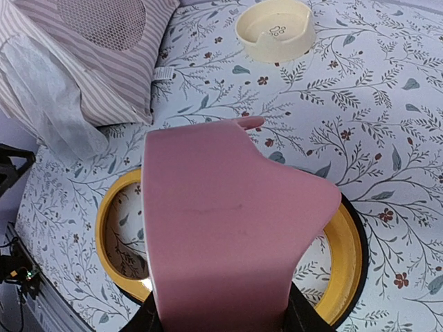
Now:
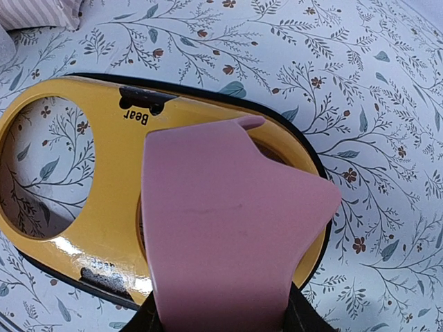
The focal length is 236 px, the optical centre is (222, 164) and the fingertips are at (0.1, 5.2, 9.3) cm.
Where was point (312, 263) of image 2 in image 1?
[347, 299]
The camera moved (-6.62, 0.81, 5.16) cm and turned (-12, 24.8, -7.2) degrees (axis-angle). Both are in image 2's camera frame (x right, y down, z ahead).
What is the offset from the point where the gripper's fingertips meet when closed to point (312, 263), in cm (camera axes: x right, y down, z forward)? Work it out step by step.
In image 1: (347, 299)
Lens distortion: too large to triangulate
Depth by eye ≈ 19.2 cm
Right of the camera ≈ 8.2 cm
Down from the camera ≈ 9.1 cm
From the fingertips = (right, down, depth) - fingertips = (8.2, 9.1, 19.2) - (0.1, 5.2, 9.3) = (8.1, 3.9, 9.9) cm
Would the fingertips close on that exact spot? no
